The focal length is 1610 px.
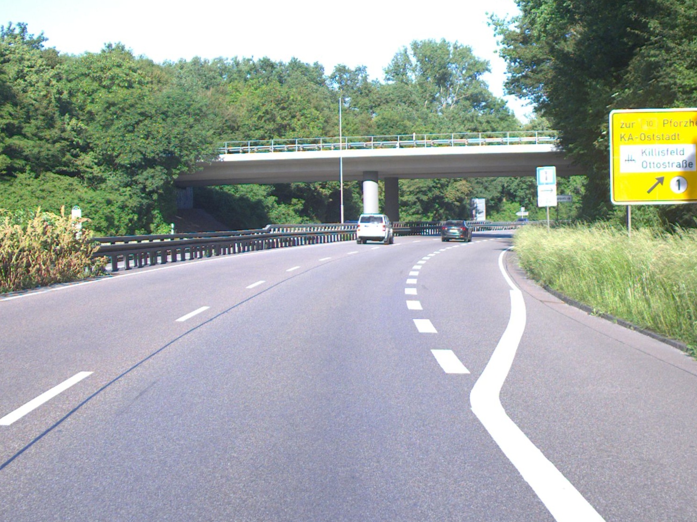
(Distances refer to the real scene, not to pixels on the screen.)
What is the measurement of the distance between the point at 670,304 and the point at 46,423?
13.1 metres

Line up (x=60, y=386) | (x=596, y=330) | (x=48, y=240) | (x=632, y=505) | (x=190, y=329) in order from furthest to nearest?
(x=48, y=240) → (x=596, y=330) → (x=190, y=329) → (x=60, y=386) → (x=632, y=505)

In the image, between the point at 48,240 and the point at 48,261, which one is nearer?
the point at 48,240

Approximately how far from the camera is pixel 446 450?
10.1 m

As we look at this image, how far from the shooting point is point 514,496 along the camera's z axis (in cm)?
848

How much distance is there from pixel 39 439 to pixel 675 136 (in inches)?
1111

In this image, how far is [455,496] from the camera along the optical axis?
28.1ft

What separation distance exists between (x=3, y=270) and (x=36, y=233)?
256 cm

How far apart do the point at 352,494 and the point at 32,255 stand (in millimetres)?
25022

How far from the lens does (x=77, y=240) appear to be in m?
35.7

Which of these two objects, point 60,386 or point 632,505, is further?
point 60,386

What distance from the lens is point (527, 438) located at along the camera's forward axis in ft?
35.4

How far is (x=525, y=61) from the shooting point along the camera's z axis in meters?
79.6

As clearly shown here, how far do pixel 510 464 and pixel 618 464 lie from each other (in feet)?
2.15

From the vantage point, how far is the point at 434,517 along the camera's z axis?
26.0ft

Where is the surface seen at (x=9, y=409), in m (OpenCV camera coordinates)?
(-2.43, 1.06, 11.60)

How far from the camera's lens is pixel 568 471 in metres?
9.49

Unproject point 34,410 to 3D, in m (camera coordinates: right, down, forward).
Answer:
(-2.23, 1.06, 11.49)

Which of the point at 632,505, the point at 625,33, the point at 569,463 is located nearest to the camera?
the point at 632,505

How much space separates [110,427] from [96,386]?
2.19 m

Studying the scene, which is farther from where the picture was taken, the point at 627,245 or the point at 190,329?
the point at 627,245

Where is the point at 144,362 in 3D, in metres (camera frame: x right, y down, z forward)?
(-1.92, 0.95, 15.17)

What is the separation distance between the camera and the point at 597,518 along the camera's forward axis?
802cm
